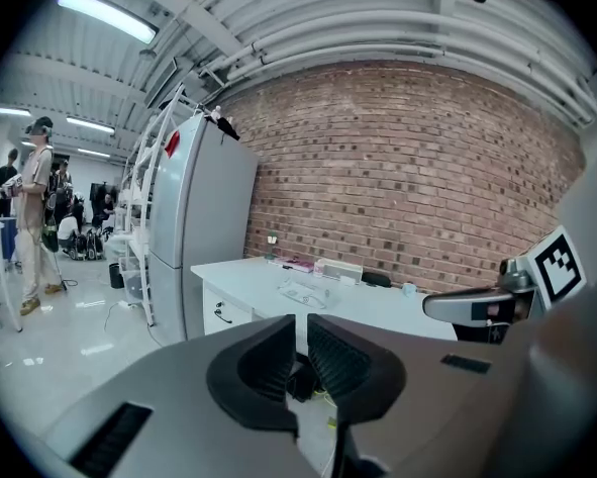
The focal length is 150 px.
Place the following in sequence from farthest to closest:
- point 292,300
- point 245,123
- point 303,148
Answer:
point 245,123 > point 303,148 > point 292,300

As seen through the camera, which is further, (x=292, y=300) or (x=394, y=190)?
(x=394, y=190)

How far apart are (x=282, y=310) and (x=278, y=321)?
351mm

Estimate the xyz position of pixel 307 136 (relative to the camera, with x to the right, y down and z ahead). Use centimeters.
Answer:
(6.4, -76.2, 101.7)

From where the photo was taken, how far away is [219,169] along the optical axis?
2.697 feet

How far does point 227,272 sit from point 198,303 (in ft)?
1.46

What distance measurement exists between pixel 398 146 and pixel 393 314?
0.96 meters

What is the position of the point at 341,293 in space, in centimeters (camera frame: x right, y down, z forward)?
(18.1, 22.9, 60.2)

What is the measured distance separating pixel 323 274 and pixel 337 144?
858 mm

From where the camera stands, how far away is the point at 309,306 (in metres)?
0.45

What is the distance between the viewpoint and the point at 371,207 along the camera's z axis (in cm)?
84.6

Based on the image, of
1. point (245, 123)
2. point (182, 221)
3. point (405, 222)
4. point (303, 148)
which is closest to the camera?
point (182, 221)

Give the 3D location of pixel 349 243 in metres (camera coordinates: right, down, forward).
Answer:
(0.307, 0.024, 0.899)

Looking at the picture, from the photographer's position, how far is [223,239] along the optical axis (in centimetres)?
96.0

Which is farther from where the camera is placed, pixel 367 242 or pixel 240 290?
pixel 367 242

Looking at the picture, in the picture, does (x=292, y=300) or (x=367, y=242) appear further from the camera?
(x=367, y=242)

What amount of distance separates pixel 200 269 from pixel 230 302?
21.1cm

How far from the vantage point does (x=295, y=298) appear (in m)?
0.48

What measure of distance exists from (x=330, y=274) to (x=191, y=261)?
2.568 ft

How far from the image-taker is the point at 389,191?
80.1cm

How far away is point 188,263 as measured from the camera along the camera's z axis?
74.7 cm

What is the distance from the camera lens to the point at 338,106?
0.92 meters

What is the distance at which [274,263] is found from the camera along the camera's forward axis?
89.2 cm
